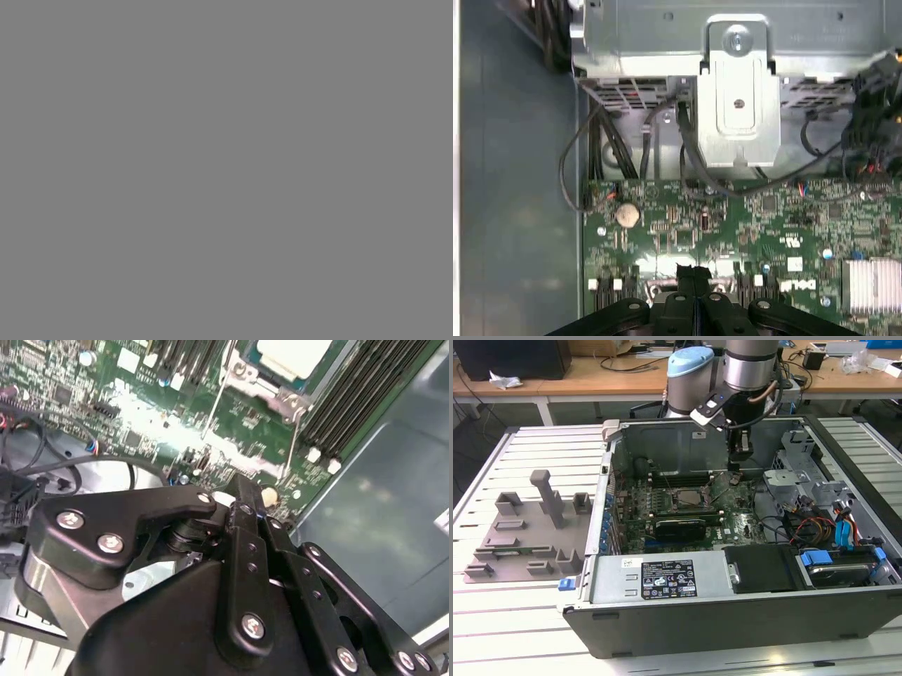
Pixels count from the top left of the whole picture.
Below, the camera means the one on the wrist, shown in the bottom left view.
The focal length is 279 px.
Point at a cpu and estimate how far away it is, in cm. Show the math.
Pixel: (294, 355)
Edge pixels: (259, 361), (319, 361)
Apparent span = 319 - 259 = 60 px
Actual span ≈ 4.2 cm
Depth = focal length · actual span / apparent span = 279 · 4.2 / 60 = 19.5 cm
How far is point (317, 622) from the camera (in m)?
0.076
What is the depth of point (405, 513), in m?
0.163
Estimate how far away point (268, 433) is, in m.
0.226
